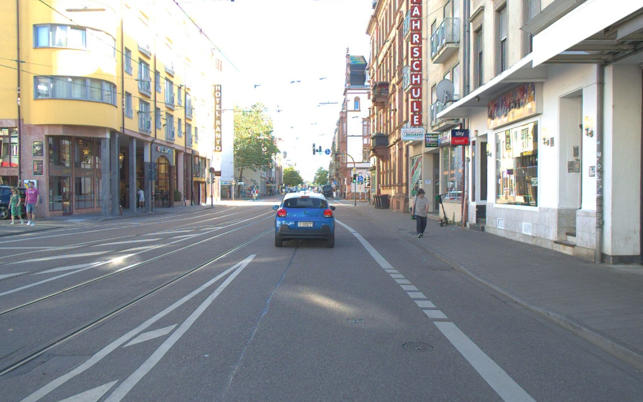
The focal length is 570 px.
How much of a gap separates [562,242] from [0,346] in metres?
11.2

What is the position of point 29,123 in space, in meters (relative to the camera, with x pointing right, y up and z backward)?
(-16.24, 4.12, -32.20)

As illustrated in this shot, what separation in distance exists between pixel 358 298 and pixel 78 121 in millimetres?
28474

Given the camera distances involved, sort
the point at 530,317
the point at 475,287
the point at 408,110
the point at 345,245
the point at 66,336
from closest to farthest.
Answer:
the point at 66,336, the point at 530,317, the point at 475,287, the point at 345,245, the point at 408,110

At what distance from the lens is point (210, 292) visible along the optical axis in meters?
8.73

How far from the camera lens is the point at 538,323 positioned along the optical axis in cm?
702

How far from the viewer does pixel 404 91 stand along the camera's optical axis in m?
33.2

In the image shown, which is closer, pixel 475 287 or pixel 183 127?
pixel 475 287

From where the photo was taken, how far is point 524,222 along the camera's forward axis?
15315 mm

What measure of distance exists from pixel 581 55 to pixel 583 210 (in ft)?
10.2

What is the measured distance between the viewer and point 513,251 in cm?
1329

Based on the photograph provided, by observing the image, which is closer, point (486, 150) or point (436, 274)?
point (436, 274)

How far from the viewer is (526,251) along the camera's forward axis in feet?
42.4

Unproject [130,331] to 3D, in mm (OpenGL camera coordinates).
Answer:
(-2113, -1371, -6372)

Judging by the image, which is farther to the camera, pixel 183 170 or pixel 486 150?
pixel 183 170

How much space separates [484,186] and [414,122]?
9696mm

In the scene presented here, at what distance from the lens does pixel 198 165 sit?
60.5m

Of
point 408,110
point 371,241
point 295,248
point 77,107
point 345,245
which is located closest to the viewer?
point 295,248

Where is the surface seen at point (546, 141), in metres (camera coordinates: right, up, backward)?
(5.41, 1.36, -13.70)

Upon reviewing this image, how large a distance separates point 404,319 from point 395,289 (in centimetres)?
209

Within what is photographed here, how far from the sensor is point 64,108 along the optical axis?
106ft

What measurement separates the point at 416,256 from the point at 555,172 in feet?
12.5

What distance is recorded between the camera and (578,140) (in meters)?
13.2
